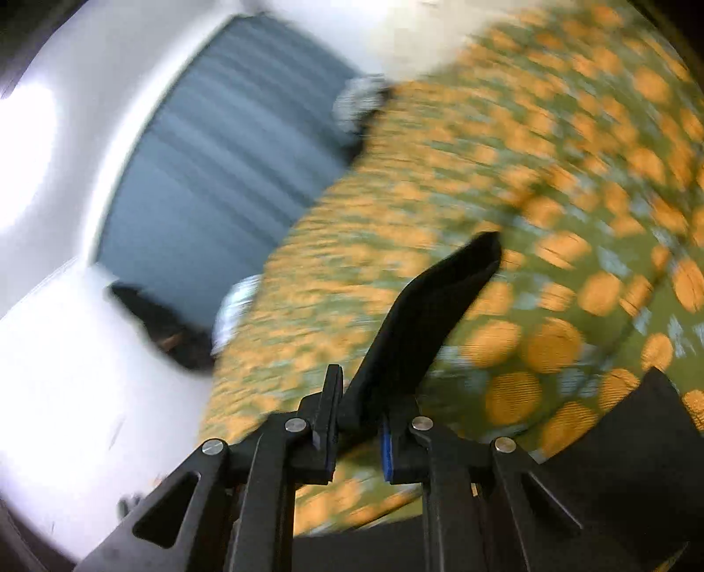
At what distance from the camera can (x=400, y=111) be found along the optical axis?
2.823 ft

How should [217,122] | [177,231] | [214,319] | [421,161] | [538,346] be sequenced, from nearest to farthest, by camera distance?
1. [538,346]
2. [421,161]
3. [217,122]
4. [177,231]
5. [214,319]

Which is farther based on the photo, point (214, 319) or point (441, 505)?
point (214, 319)

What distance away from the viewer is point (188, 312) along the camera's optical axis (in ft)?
8.225

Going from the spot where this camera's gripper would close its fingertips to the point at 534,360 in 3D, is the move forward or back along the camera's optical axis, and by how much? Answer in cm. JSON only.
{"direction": "forward", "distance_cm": 4.3}

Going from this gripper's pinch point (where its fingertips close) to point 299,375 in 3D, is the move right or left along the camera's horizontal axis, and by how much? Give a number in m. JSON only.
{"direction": "left", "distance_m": 0.107}

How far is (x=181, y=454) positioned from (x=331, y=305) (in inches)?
85.54

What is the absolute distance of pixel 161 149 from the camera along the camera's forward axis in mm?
1687

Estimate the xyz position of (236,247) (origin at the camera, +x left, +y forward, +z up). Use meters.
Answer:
(1.103, 2.277, 0.515)

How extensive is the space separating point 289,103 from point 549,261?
2330 millimetres

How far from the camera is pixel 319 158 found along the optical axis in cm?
191.3

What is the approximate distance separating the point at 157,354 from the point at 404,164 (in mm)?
2744

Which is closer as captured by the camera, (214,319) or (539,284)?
(539,284)

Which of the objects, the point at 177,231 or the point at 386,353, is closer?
the point at 386,353

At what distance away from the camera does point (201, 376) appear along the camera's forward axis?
2.446 metres

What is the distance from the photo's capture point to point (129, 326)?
205.2cm

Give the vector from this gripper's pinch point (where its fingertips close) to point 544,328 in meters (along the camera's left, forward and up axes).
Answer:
(-0.149, 0.048, 0.016)

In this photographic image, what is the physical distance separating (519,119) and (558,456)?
457 millimetres

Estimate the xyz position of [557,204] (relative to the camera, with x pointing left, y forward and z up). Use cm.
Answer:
(-21.5, 21.7, 10.6)

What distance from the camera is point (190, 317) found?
8.327 feet

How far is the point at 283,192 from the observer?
211.9cm

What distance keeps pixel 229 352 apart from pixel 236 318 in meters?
0.215

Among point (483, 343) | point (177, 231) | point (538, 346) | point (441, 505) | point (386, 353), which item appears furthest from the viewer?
point (177, 231)

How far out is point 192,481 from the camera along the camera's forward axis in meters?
0.050

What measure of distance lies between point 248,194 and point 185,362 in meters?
1.712

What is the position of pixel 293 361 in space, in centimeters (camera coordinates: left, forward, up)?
(13.1, 54.5, -12.2)

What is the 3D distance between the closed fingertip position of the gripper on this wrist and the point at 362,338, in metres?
0.271
